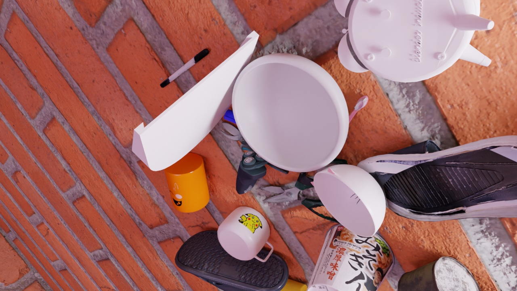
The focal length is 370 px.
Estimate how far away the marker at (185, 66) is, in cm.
65.2
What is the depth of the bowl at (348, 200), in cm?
53.3
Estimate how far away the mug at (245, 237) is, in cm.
74.5
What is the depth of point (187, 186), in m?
0.730
